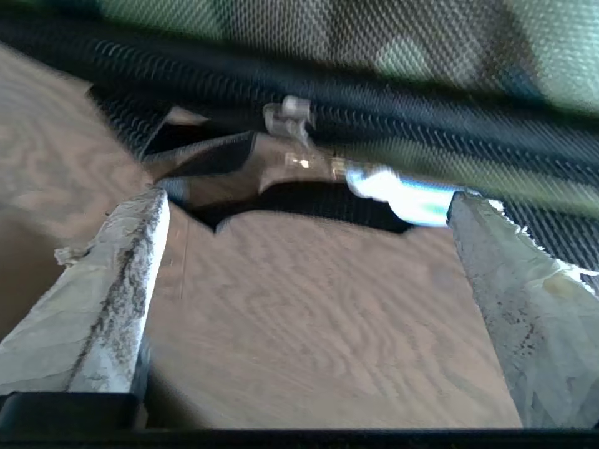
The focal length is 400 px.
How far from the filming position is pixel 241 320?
337 millimetres

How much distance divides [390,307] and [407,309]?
0.011 meters

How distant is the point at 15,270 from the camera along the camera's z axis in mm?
427

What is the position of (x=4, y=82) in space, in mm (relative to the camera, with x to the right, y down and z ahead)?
(-251, -121, 324)

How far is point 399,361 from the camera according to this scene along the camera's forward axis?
29.7 cm

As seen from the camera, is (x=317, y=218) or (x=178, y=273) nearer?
(x=317, y=218)

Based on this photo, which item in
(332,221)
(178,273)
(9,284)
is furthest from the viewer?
(9,284)

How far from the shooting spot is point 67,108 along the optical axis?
0.311m

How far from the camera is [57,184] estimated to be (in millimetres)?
349

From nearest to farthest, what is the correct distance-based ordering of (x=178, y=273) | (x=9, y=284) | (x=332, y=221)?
(x=332, y=221) < (x=178, y=273) < (x=9, y=284)

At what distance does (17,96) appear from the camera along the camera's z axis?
32.5 cm

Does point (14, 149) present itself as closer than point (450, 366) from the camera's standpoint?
No

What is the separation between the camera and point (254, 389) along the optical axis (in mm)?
366

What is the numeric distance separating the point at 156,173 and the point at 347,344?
0.197 metres

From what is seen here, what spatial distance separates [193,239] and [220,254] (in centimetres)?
2.6

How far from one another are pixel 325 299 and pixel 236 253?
0.250 ft

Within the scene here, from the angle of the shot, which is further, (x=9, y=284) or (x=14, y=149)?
(x=9, y=284)

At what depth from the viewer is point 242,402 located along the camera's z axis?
1.246ft

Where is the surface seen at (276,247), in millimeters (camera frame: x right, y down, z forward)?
(-18, 17, 294)

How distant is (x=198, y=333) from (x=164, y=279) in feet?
0.195

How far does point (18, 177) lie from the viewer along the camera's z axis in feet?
1.194

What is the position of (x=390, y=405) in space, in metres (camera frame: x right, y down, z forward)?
(0.071, 0.142, 0.317)

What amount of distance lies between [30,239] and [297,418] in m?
0.320
